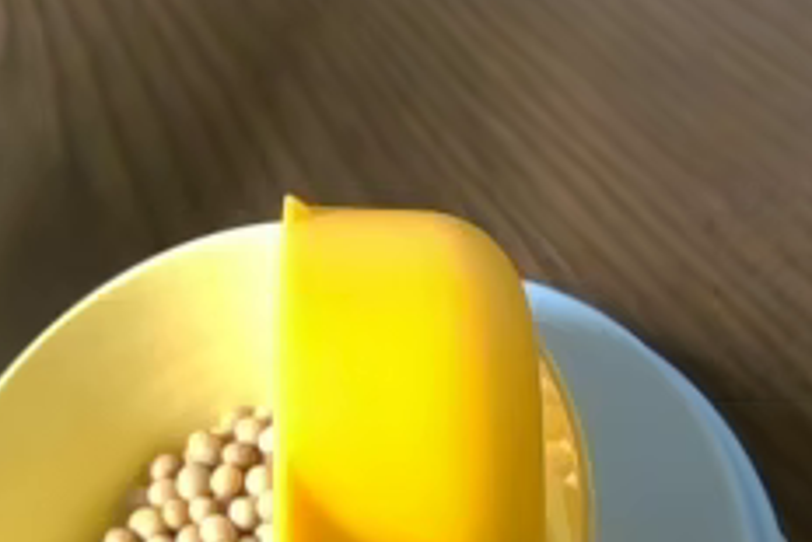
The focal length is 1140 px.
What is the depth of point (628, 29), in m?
0.31
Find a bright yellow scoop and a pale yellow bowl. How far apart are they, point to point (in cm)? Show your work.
Bright yellow scoop: at (411, 501), depth ≈ 12.6 cm
Pale yellow bowl: at (152, 358), depth ≈ 22.3 cm
Gap across the image ≈ 4.1 cm
Depth gap = 22.3 − 12.6 = 9.7 cm
Distance = √(gap across the image² + depth gap²) = √(4.1² + 9.7²) = 10.5 cm
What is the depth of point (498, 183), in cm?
30.1
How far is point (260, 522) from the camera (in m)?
0.22
